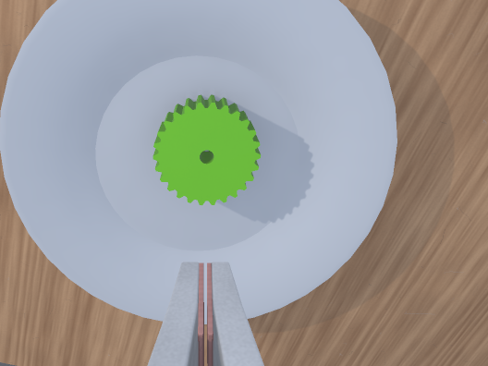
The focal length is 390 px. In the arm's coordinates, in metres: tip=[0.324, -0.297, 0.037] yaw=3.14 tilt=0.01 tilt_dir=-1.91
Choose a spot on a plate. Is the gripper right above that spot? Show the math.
Plate: at (161, 59)
Spot straight below the gripper: (204, 186)
Gap right in the image: about -0.018 m
Gap up in the image: about 0.052 m
Image right, in the arm's axes = (cos(yaw), sin(yaw)) = (cos(3.14), sin(3.14)) = (-1.000, 0.002)
Image up, in the arm's axes = (-sin(yaw), cos(yaw)) = (-0.002, -1.000)
Move = gap right * image right + gap up * image up = -0.018 * (-1.000, 0.002) + 0.052 * (-0.002, -1.000) = (0.018, -0.052) m
New position = tip + move = (0.324, -0.297) + (0.018, -0.052) = (0.342, -0.349) m
Length of the move = sqrt(0.018^2 + (-0.052)^2) = 0.055 m
Lined up (within 0.02 m)? 0.055 >= 0.02, so no
